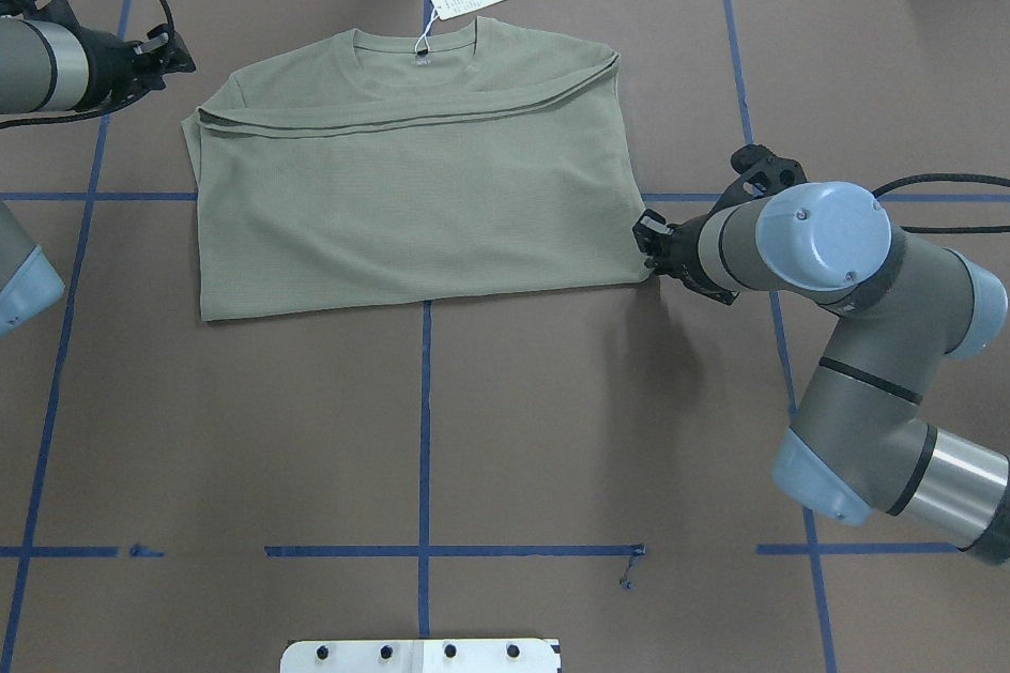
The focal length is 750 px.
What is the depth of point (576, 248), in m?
0.87
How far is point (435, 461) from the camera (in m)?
0.79
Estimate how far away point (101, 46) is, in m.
0.66
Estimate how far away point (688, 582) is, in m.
0.75
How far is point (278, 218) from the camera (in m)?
0.85
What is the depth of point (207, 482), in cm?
78.1
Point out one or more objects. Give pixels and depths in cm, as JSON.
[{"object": "white metal mounting plate", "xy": [483, 655], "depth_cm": 70.9}]
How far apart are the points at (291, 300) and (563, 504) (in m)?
0.37
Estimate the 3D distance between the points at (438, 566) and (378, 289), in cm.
30.2
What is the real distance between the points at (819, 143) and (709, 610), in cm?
57.1
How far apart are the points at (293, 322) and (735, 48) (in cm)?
66.8
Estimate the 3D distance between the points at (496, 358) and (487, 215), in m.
0.17
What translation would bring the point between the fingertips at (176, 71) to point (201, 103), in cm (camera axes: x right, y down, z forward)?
-0.6, 1.0, 10.6
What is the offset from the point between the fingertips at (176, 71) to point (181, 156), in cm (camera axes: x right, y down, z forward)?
-2.5, 8.0, 8.6
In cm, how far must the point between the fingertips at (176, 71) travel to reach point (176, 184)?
13.8
